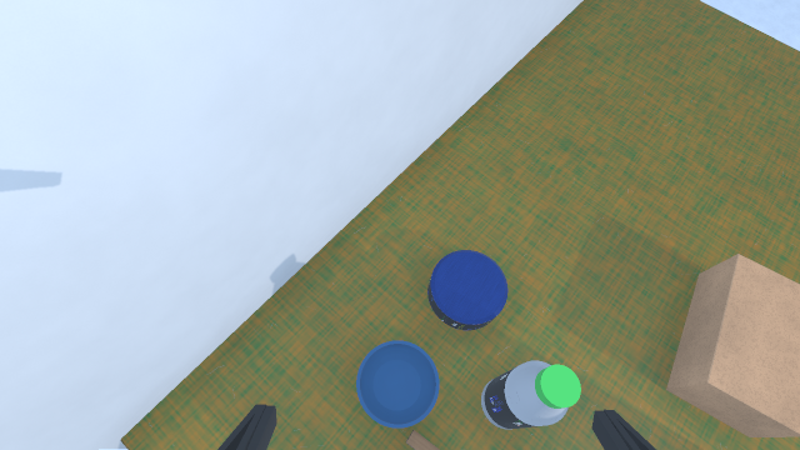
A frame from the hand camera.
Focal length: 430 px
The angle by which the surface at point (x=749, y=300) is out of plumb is 90 degrees.
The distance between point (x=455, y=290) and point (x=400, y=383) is 11.1 cm.
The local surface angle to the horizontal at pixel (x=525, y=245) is 0 degrees.
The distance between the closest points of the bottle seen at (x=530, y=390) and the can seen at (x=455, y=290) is 5.3 cm.
